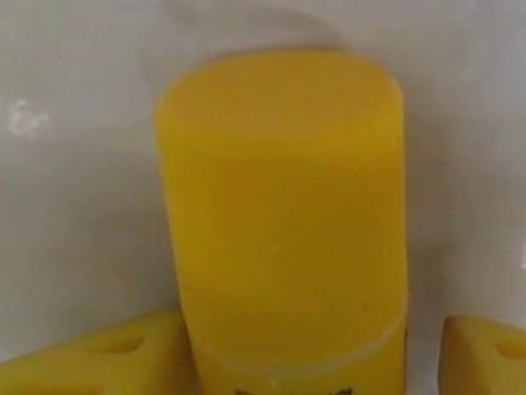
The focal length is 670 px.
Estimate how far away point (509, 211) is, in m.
0.091
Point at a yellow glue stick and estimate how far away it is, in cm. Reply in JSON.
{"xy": [282, 159], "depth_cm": 6.1}
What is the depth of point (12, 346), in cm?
9.6
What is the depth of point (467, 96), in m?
0.084
